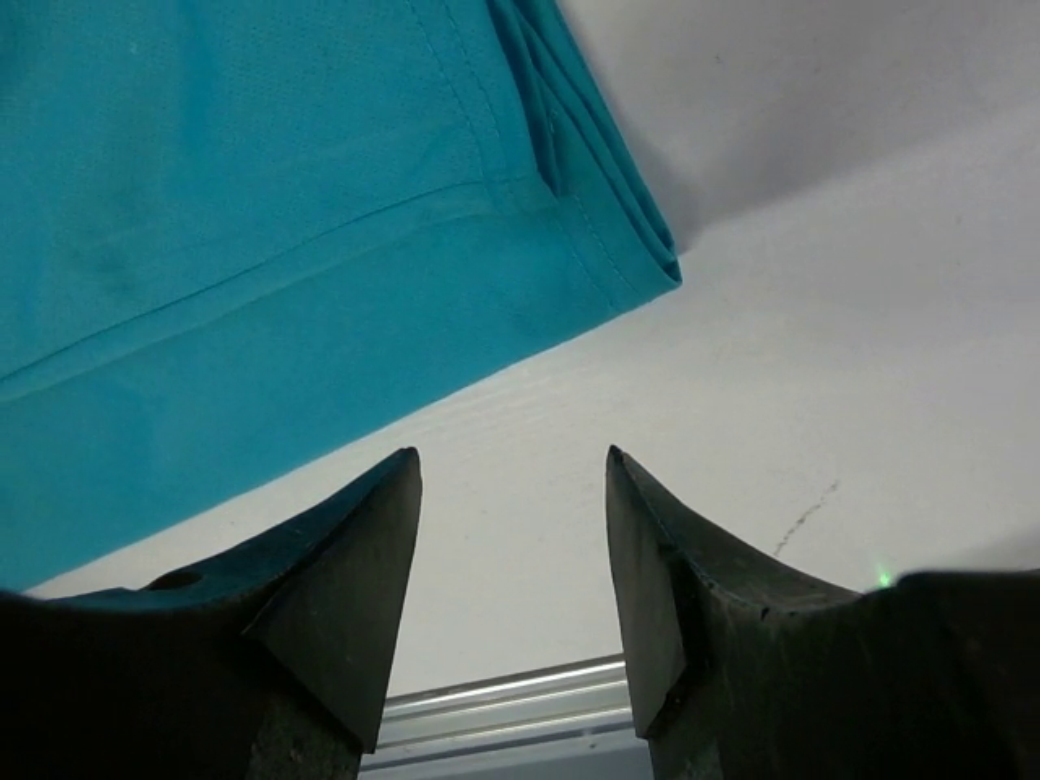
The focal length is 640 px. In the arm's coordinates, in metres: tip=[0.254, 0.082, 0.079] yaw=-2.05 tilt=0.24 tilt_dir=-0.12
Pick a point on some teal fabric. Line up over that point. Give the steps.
Teal fabric: pixel (290, 218)
Going straight down, the gripper lands at: (536, 322)
Gap right in the picture ~ -0.073 m
Gap up in the picture ~ 0.032 m
Picture right, in the arm's axes = (cos(yaw), sin(yaw)) = (cos(-2.05), sin(-2.05)) = (-0.461, -0.887)
Picture up, in the arm's axes = (-sin(yaw), cos(yaw)) = (0.887, -0.461)
Move = gap right * picture right + gap up * picture up = -0.073 * (-0.461, -0.887) + 0.032 * (0.887, -0.461) = (0.062, 0.050) m
Target = tip + move = (0.254, 0.082) + (0.062, 0.050) = (0.316, 0.132) m
Distance to move = sqrt(0.062**2 + 0.050**2) = 0.080 m
Lined up before the move (within 0.02 m)? 0.080 >= 0.02, so no
